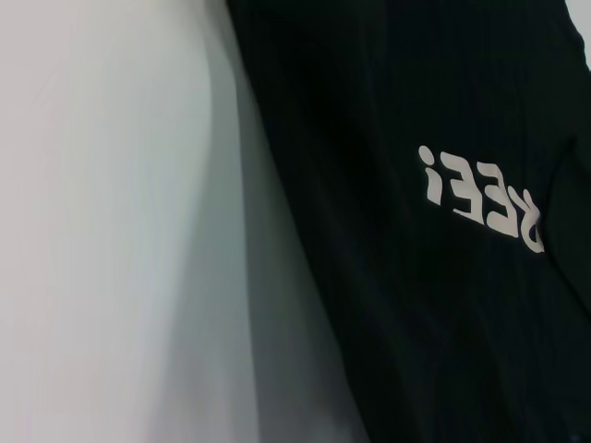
<question>Please report the distance between the lens and the spot at column 218, row 204. Measure in centimetres.</question>
<answer>23.5 centimetres</answer>
<question>depth check: the spot at column 536, row 232 vs the shirt @ column 416, row 305, which is farther</question>
<answer>the spot at column 536, row 232</answer>
<question>From this vantage point, how far off is the spot at column 330, row 302 (centimetres)?</question>
<answer>24.8 centimetres</answer>
<question>Is the distance from the camera to the spot at column 112, row 340 smaller than the distance from the camera to the spot at column 322, row 312? Return a boolean.</question>
<answer>true</answer>
<question>The shirt @ column 416, row 305 from the spot at column 548, row 428, distance (centimetres)?</question>
<answer>12.7 centimetres</answer>
<question>Between the spot at column 330, row 302 and the spot at column 536, row 232, what's the distance (centimetres)?</question>
<answer>22.9 centimetres</answer>
<question>Compared with the spot at column 548, row 428, is the spot at column 159, row 124 farther from the camera? Return a boolean.</question>
<answer>false</answer>
<question>Estimate, in the real 3D scene, the distance from the spot at column 112, row 340 to the spot at column 159, row 124. Measure in centimetres.</question>
<answer>9.0 centimetres</answer>
